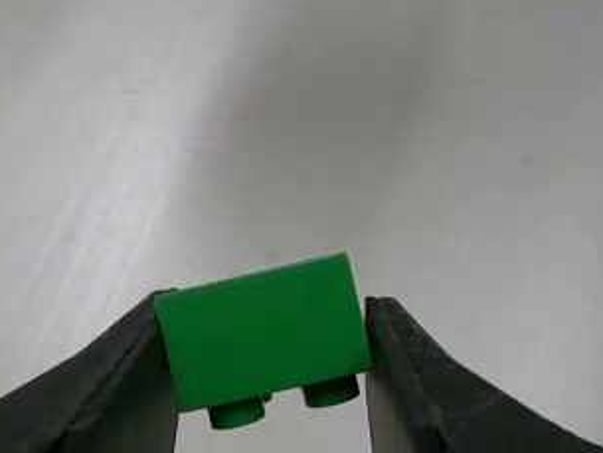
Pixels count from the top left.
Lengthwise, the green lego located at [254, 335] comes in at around 0.032 m.
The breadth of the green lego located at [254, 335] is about 0.019 m.
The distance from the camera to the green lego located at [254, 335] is 0.127 m.
